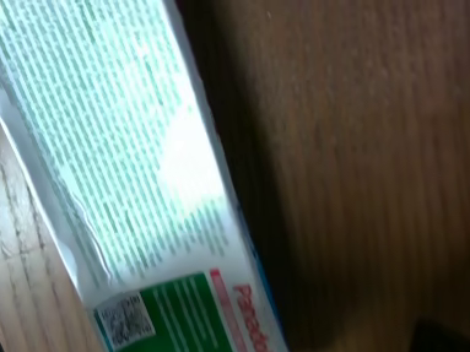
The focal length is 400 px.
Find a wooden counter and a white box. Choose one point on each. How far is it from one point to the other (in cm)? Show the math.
Wooden counter: at (398, 145), depth ≈ 11.4 cm
White box: at (130, 182), depth ≈ 10.3 cm
Difference in the image plane ≈ 7.6 cm
Depth difference = 11.4 - 10.3 = 1.1 cm
Straight-line distance = √(difference in the image plane² + depth difference²) = √(7.6² + 1.1²) = 7.7 cm
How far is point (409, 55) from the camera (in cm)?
10.9
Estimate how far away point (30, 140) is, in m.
0.101
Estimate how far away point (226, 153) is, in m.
0.121
